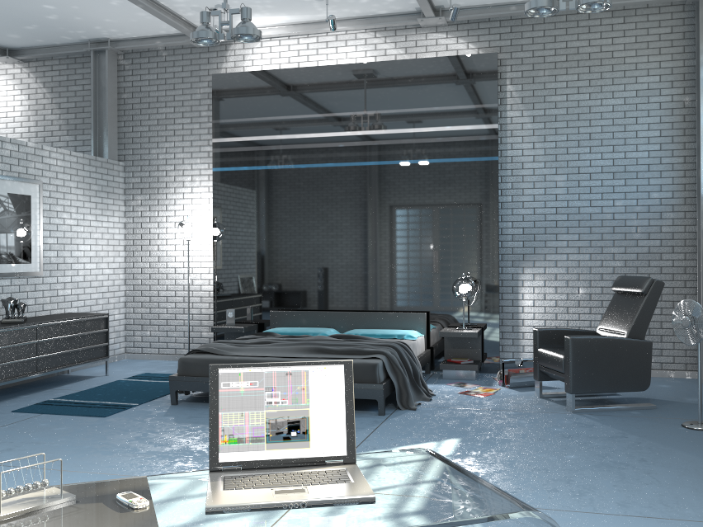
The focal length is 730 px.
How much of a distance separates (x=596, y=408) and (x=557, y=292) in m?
2.13

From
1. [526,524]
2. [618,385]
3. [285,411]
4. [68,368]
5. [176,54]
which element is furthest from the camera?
[176,54]

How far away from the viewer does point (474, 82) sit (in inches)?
314

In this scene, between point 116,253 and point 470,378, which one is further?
point 116,253

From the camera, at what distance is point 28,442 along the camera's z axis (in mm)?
5162

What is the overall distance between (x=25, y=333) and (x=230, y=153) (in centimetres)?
318

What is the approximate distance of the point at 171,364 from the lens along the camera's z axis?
8.88 metres

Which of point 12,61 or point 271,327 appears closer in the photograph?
point 271,327

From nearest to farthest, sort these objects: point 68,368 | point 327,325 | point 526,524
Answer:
point 526,524 < point 68,368 < point 327,325

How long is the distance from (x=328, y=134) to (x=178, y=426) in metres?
4.09

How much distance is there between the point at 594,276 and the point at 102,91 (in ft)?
20.7

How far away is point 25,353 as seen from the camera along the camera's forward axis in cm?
685

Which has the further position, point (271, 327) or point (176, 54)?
point (176, 54)

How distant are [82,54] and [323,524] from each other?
9228 mm

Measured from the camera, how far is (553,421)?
5.66m

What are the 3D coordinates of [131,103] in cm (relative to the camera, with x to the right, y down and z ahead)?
(-279, -203, 930)

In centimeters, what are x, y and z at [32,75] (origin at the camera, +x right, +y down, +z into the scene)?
(-421, -248, 970)

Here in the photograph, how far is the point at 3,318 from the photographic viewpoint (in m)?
6.94

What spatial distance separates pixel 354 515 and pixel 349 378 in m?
0.43

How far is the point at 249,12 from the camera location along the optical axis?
614cm

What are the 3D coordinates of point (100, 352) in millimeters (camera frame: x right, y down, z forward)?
(-2709, 961, 7949)

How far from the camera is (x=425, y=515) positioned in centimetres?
161

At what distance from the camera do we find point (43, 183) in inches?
310
